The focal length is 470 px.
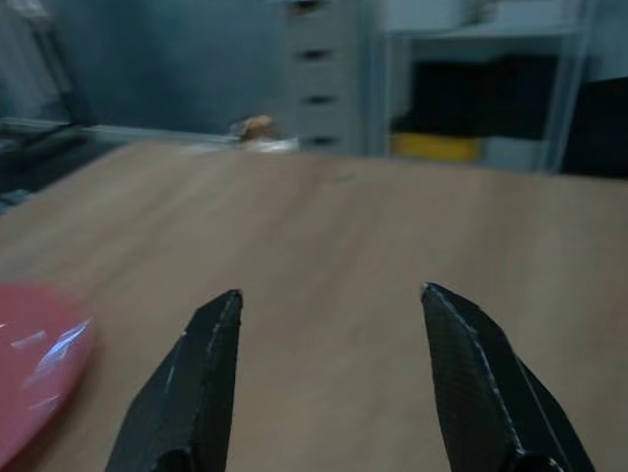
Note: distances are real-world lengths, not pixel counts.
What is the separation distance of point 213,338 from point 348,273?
0.305 meters

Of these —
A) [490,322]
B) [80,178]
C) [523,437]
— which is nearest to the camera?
[523,437]

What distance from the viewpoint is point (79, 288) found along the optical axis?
1.333 feet

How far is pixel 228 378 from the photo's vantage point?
90mm

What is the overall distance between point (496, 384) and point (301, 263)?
330mm

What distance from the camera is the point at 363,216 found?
1.493 ft

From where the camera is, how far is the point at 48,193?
0.610m

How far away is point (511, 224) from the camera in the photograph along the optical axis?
41.3cm

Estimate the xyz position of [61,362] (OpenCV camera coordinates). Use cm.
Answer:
(-17.0, 8.5, 31.7)

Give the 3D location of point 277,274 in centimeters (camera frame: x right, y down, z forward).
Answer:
(-3.0, 3.2, 39.5)

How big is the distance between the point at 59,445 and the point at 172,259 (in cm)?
18.5

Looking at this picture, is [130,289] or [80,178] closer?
[130,289]

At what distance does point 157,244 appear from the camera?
452mm

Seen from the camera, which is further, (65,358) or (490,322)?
(65,358)

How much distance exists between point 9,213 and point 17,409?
0.355 m

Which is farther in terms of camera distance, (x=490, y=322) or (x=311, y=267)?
(x=311, y=267)

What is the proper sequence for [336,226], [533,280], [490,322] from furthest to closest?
[336,226], [533,280], [490,322]

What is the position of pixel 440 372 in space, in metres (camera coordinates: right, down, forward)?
(0.025, 0.027, 0.097)

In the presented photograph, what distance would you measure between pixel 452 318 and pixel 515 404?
23 millimetres

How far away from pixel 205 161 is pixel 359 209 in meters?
0.250

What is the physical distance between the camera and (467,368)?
83mm

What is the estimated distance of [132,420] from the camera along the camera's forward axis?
7.1 cm

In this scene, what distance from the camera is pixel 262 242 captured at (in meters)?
0.435
